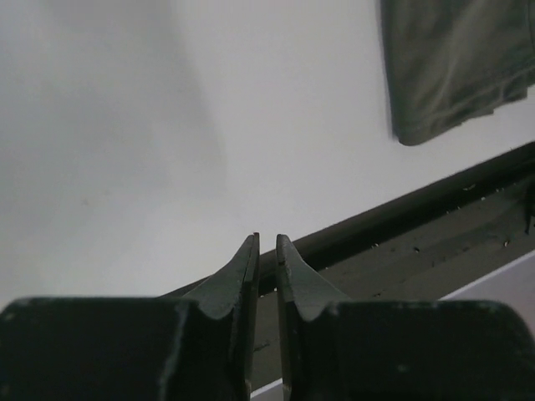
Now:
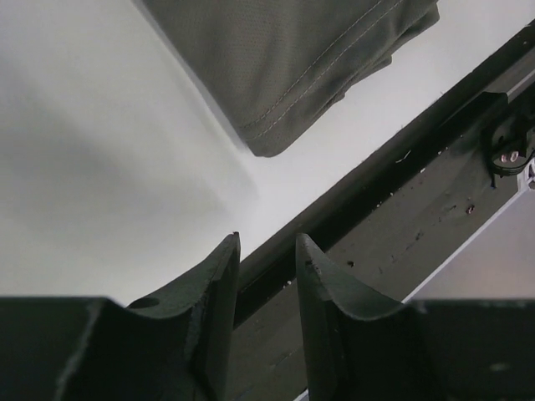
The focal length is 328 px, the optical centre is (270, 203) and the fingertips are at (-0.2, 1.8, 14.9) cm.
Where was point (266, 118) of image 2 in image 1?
[421, 121]
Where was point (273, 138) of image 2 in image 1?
[421, 134]
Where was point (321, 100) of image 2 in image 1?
[451, 122]
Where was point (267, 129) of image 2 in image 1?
[419, 128]
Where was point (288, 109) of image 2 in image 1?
[434, 120]
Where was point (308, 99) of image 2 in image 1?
[445, 118]
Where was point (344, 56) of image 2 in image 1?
[473, 100]
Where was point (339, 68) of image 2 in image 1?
[469, 106]
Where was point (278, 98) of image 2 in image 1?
[432, 112]
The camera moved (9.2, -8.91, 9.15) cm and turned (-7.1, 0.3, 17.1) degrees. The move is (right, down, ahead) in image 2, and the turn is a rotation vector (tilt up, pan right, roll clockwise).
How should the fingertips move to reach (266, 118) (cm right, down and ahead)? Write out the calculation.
In image 1: (421, 121)
Lens distortion: small
With the camera's turn undone = (421, 121) rotated by (7.1, -0.3, -17.1) degrees = (388, 34)
Parallax in x = 388 − 266 = 122 px
Pixels from centre = 388 − 270 = 118 px
Depth = (focal length × move right − pixels from centre × move ahead) ÷ parallax = (328 × 9.2 − 118 × 9.15) ÷ 122 = (3017.6 − 1079.7) ÷ 122 = 1937.9 ÷ 122 = 15.9 cm
Right of the camera = (x − centre x) × depth ÷ focal length = (266 − 270) × 15.9 ÷ 328 = -0.2 cm
Down from the camera = (y − centre y) × depth ÷ focal length = (118 − 203) × 15.9 ÷ 328 = -4.1 cm
From the fingertips = (right, down, depth) − fingertips = (-0.2, -4.1, 15.9) − (-0.2, 1.8, 14.9) = (0.0, -5.9, 1.0) cm
Between the fingers? no
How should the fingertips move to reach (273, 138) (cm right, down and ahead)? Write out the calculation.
In image 1: (421, 134)
Lens distortion: small
With the camera's turn undone = (421, 134) rotated by (7.1, -0.3, -17.1) degrees = (391, 47)
Parallax in x = 391 − 273 = 118 px
Pixels from centre = 391 − 270 = 121 px
Depth = (focal length × move right − pixels from centre × move ahead) ÷ parallax = (328 × 9.2 − 121 × 9.15) ÷ 118 = (3017.6 − 1107.15) ÷ 118 = 1910.45 ÷ 118 = 16.2 cm
Right of the camera = (x − centre x) × depth ÷ focal length = (273 − 270) × 16.2 ÷ 328 = 0.1 cm
Down from the camera = (y − centre y) × depth ÷ focal length = (138 − 203) × 16.2 ÷ 328 = -3.2 cm
From the fingertips = (right, down, depth) − fingertips = (0.1, -3.2, 16.2) − (-0.2, 1.8, 14.9) = (0.3, -5.0, 1.3) cm
Between the fingers? no
